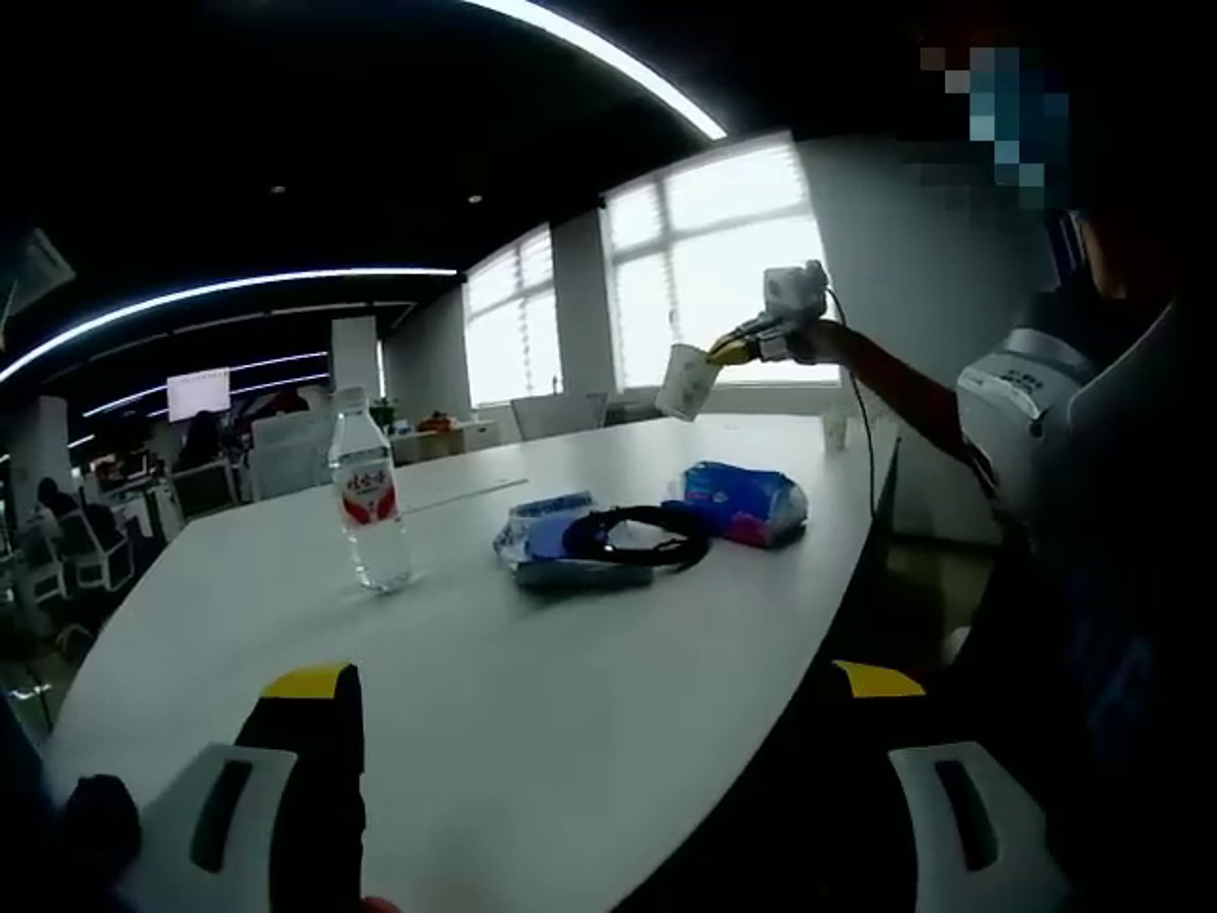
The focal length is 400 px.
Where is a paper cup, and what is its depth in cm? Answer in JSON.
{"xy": [691, 375], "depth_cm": 47.9}
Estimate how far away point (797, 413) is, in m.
2.261
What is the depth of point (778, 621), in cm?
22.6
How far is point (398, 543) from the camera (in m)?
0.309
